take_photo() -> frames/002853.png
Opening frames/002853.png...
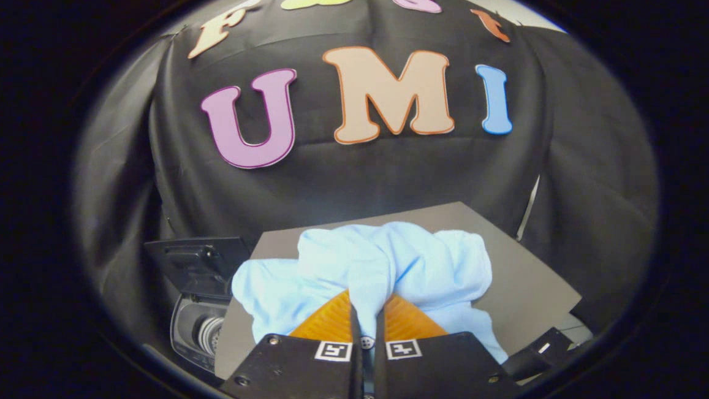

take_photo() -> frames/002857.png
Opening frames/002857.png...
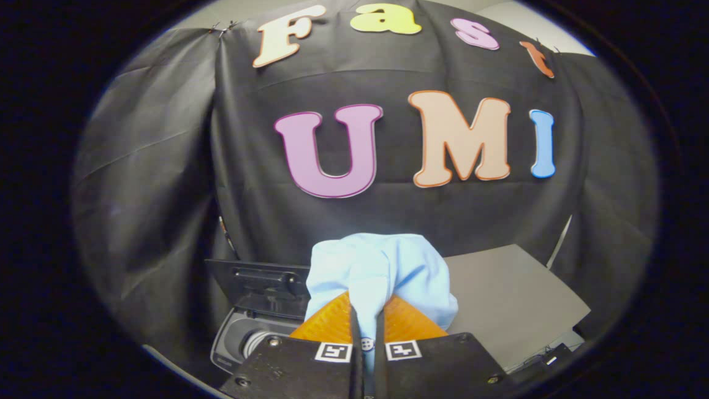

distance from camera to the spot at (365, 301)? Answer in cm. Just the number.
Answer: 10.9
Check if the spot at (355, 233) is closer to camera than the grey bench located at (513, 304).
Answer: No
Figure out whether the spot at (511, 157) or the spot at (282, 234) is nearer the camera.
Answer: spot at (511, 157)
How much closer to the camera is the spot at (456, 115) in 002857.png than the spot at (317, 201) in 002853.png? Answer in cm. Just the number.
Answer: 14.7
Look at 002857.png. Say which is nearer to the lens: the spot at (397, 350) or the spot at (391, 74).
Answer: spot at (397, 350)
